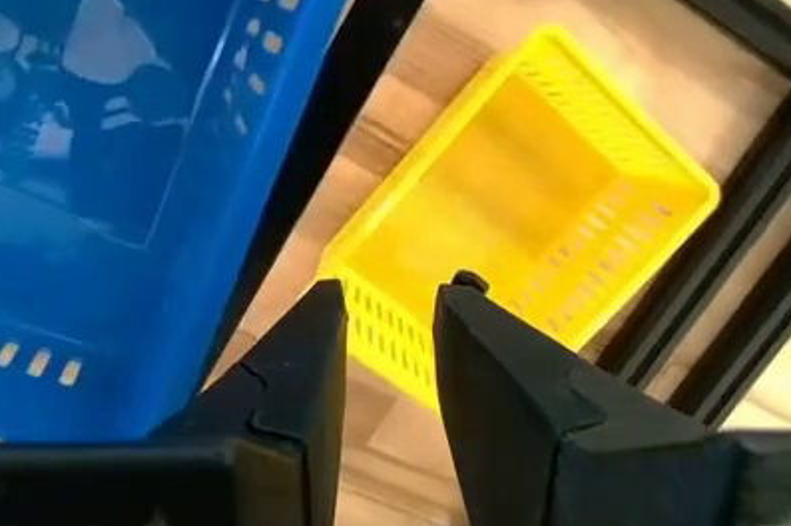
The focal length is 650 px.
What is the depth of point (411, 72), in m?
0.297
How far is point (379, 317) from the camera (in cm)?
30.8
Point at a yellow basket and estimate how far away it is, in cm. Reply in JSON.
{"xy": [544, 194], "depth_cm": 32.0}
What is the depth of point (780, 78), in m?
0.318
